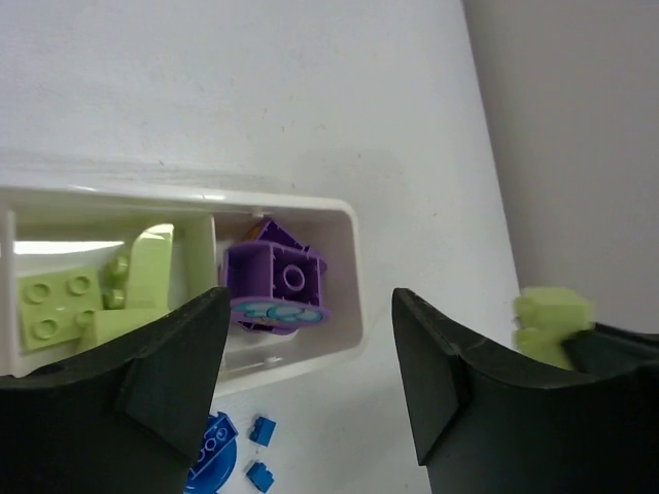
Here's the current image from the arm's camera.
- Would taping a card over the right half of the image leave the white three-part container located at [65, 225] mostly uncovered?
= yes
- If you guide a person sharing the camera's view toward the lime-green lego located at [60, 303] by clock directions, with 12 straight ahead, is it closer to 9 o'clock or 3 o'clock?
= 9 o'clock
